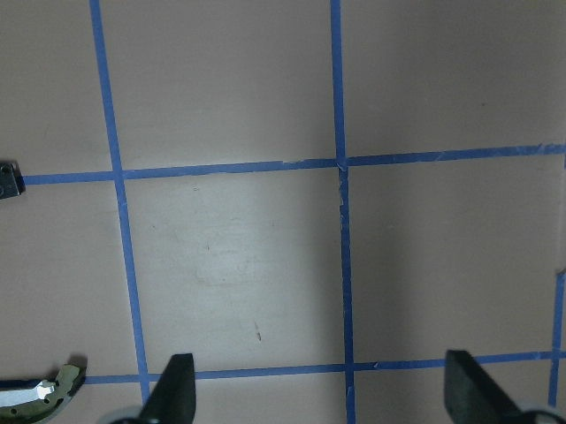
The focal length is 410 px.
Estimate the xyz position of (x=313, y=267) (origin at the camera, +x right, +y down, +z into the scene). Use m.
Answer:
(0.031, 0.060, 0.458)

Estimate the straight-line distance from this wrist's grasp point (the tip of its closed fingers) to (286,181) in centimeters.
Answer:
29.5

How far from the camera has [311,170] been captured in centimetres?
43.8

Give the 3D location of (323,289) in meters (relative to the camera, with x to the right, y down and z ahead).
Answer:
(0.043, 0.085, 0.462)

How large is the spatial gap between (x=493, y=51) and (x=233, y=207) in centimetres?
31.1

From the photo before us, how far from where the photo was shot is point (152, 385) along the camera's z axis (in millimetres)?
484

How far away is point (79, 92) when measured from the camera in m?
0.424

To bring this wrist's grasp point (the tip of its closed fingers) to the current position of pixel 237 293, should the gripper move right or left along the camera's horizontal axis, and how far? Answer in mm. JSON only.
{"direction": "left", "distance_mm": 67}

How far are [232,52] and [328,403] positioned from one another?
1.346ft

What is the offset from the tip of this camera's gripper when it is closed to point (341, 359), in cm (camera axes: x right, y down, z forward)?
(5.3, 11.2, 31.8)

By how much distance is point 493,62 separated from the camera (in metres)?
0.418

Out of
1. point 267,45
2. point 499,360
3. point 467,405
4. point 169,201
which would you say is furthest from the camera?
point 499,360

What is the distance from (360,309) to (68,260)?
332 millimetres

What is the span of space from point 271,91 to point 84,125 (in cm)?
19.9

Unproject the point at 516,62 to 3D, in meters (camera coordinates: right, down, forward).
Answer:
(0.235, -0.155, 0.417)

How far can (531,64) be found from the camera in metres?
0.418

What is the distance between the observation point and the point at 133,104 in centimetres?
42.6

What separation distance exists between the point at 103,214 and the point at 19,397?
231 mm

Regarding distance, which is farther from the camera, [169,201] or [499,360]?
[499,360]

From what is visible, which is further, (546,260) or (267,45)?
(546,260)

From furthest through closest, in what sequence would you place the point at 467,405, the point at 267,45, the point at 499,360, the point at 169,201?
the point at 499,360 > the point at 169,201 > the point at 267,45 > the point at 467,405

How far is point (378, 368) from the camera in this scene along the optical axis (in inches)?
18.87

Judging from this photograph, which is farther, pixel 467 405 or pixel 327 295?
pixel 327 295

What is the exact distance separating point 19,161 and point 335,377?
42.6cm

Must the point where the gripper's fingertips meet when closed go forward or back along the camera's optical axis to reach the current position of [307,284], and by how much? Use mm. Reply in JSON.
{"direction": "forward", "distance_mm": 301}

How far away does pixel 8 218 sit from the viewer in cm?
44.8

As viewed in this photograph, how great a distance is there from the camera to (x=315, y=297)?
46.4cm
